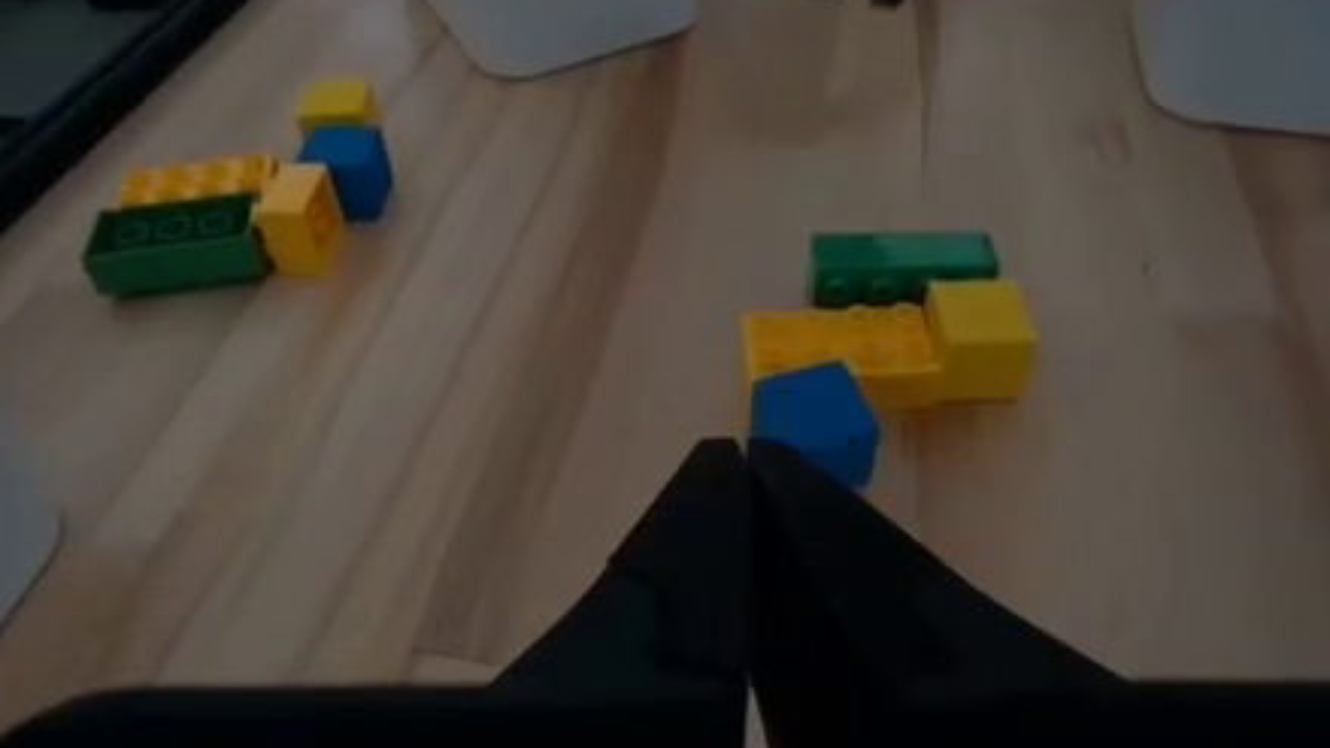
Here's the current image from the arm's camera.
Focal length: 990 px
**Which side of the blue block at (813, 416) is the midpoint between the long green block at (174, 246) and the blue block at (813, 416), right or left?**
left

**In a right-to-left scan of the image, is the long green block at (174, 246) met after or before the midpoint?**
after

**Scrolling through this picture from its upper end, which of the long green plastic brick at (874, 268) or the blue block at (813, 416) do you come across first?**
the long green plastic brick

**If the long green plastic brick at (874, 268) were shoved to the right across the picture, would it head toward the edge or the middle?**
the edge

**Treating the image as a 2D array with row 0 at the bottom, is the blue block at (813, 416) in a lower-numbered row than the long green plastic brick at (874, 268)?**
yes

